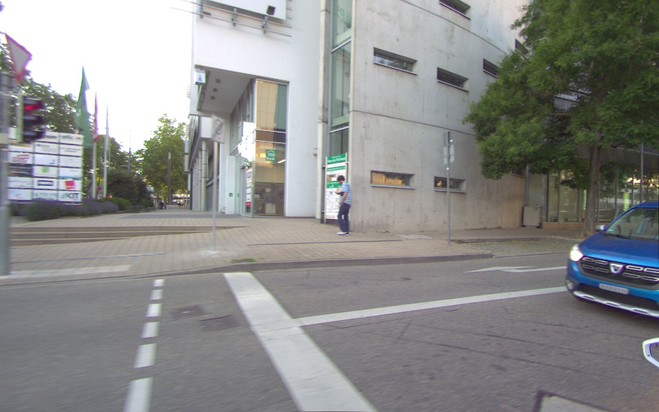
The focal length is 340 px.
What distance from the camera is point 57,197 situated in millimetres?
14928

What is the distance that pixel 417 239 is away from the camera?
11.3 m

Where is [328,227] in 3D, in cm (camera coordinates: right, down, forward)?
(-14, 67, 1259)

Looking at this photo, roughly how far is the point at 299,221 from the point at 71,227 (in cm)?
755

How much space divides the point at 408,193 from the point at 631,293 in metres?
9.16

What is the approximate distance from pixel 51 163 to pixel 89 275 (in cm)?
1220

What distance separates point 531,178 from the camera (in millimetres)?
20410

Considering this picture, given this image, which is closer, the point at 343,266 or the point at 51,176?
the point at 343,266

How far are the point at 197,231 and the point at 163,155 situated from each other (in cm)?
7262

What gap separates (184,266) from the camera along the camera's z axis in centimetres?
684

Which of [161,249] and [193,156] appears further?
[193,156]

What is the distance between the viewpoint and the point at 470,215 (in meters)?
15.4

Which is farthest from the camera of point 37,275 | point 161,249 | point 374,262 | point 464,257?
point 464,257

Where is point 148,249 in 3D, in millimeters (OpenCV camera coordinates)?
(-4695, 1010, 8635)

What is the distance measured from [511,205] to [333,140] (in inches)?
419

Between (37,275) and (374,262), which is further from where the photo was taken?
(374,262)

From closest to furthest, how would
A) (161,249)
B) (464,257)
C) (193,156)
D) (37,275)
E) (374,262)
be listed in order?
1. (37,275)
2. (374,262)
3. (161,249)
4. (464,257)
5. (193,156)

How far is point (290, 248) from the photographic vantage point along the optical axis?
8.96 m

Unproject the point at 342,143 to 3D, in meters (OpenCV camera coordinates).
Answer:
(0.45, -2.70, 14.58)

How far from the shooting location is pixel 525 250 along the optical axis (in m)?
11.0

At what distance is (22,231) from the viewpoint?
31.0 feet

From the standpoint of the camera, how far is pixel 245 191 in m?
17.1

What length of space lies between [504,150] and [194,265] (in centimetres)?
1013
